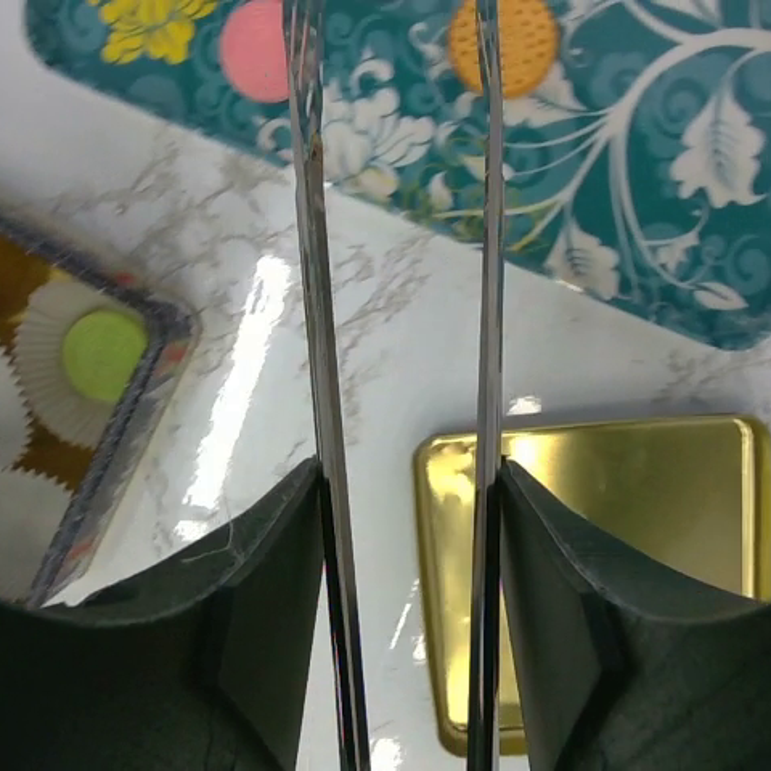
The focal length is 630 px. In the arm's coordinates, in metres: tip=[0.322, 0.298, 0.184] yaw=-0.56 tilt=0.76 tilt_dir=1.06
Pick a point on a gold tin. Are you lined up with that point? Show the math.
Gold tin: at (678, 485)
Going straight down, the gripper lands at: (426, 392)
Error right in the image: about 0.128 m
Error up in the image: about -0.047 m
Image right, in the arm's axes = (cos(yaw), sin(yaw)) = (cos(-0.56), sin(-0.56)) = (0.847, -0.531)
Image up, in the arm's axes = (-sin(yaw), cos(yaw)) = (0.531, 0.847)
Move = error right * image right + error up * image up = 0.128 * (0.847, -0.531) + (-0.047) * (0.531, 0.847) = (0.083, -0.108) m
Goal = tip + move = (0.322, 0.298) + (0.083, -0.108) = (0.405, 0.190) m
Length of the move = sqrt(0.083^2 + (-0.108)^2) = 0.136 m
Lined up (within 0.02 m)? 0.136 >= 0.02, so no
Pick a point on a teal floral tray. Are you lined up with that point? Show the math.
Teal floral tray: at (678, 175)
Going straight down, the gripper lands at: (426, 392)
Error right in the image: about 0.119 m
Error up in the image: about 0.104 m
Image right, in the arm's axes = (cos(yaw), sin(yaw)) = (cos(-0.56), sin(-0.56)) = (0.847, -0.531)
Image up, in the arm's axes = (-sin(yaw), cos(yaw)) = (0.531, 0.847)
Move = error right * image right + error up * image up = 0.119 * (0.847, -0.531) + 0.104 * (0.531, 0.847) = (0.156, 0.025) m
Goal = tip + move = (0.322, 0.298) + (0.156, 0.025) = (0.478, 0.323) m
Length of the move = sqrt(0.156^2 + 0.025^2) = 0.158 m
Lined up (within 0.02 m)? 0.158 >= 0.02, so no
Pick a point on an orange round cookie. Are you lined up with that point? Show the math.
Orange round cookie: at (527, 28)
Going straight down, the gripper lands at: (426, 392)
Error right in the image: about 0.046 m
Error up in the image: about 0.166 m
Image right, in the arm's axes = (cos(yaw), sin(yaw)) = (cos(-0.56), sin(-0.56)) = (0.847, -0.531)
Image up, in the arm's axes = (-sin(yaw), cos(yaw)) = (0.531, 0.847)
Move = error right * image right + error up * image up = 0.046 * (0.847, -0.531) + 0.166 * (0.531, 0.847) = (0.127, 0.116) m
Goal = tip + move = (0.322, 0.298) + (0.127, 0.116) = (0.449, 0.414) m
Length of the move = sqrt(0.127^2 + 0.116^2) = 0.172 m
Lined up (within 0.02 m)? 0.172 >= 0.02, so no
